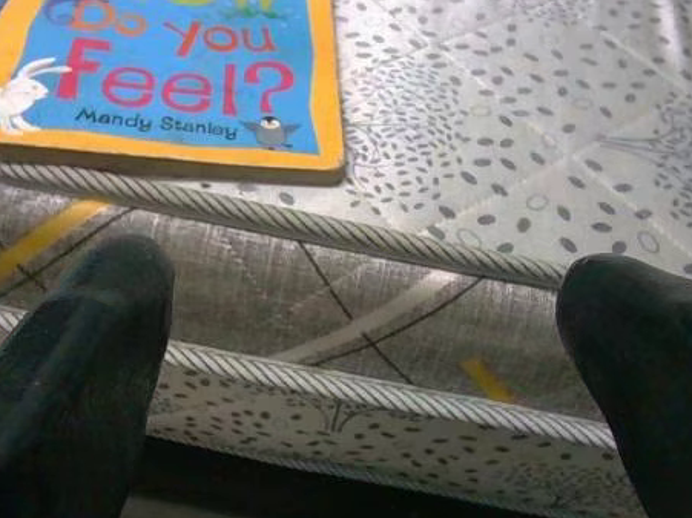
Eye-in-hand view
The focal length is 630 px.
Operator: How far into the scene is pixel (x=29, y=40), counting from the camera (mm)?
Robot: 292 mm
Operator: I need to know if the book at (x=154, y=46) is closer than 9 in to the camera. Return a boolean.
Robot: false
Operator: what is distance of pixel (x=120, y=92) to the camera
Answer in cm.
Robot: 28.3 cm
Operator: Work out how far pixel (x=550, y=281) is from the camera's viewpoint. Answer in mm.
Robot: 262 mm
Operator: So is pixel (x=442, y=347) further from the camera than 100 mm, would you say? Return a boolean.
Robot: true
